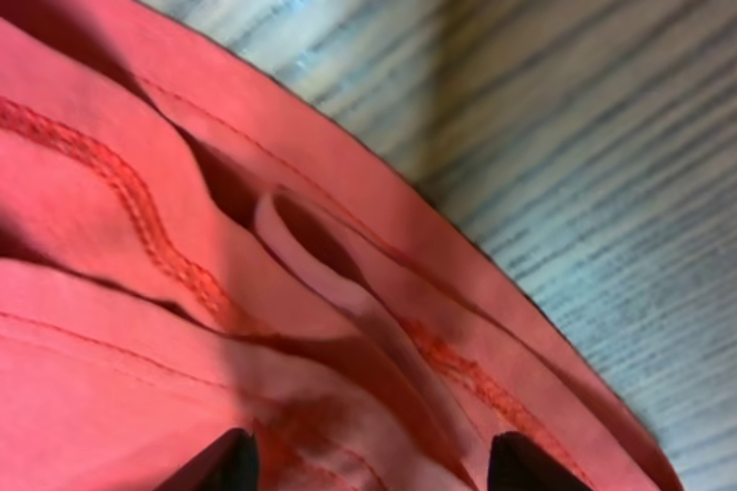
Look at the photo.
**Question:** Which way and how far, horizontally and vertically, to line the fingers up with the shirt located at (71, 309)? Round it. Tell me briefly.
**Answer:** 0.07 m to the left and 0.02 m up, roughly.

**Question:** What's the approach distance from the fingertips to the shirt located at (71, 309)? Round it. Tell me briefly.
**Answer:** Around 0.03 m forward.

